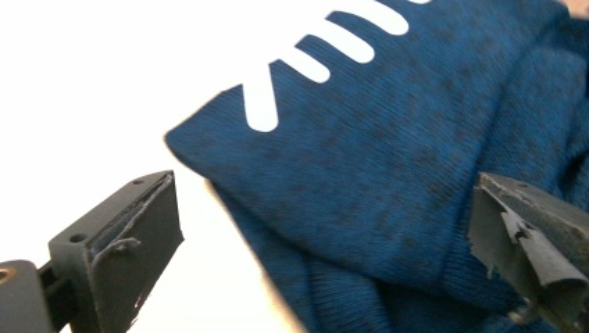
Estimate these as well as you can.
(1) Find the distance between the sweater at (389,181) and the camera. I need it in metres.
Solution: 0.136 metres
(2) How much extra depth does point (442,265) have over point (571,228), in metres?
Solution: 0.045 metres
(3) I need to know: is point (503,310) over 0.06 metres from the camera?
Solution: Yes
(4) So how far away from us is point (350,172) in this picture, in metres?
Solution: 0.140 metres
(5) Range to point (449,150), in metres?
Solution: 0.137 metres
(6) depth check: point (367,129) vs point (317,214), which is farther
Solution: Point (367,129)
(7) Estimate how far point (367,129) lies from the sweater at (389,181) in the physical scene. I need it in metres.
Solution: 0.031 metres
